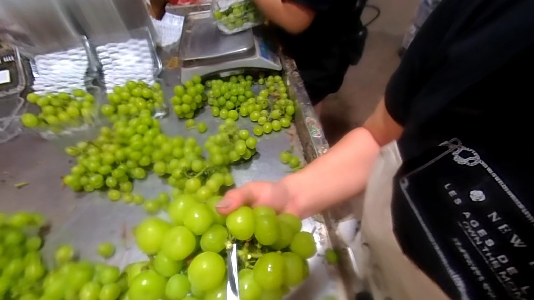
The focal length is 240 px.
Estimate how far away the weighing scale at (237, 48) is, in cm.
84.7
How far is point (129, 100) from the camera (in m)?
0.639
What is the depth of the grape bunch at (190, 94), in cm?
70.0
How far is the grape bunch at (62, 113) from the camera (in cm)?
68.1
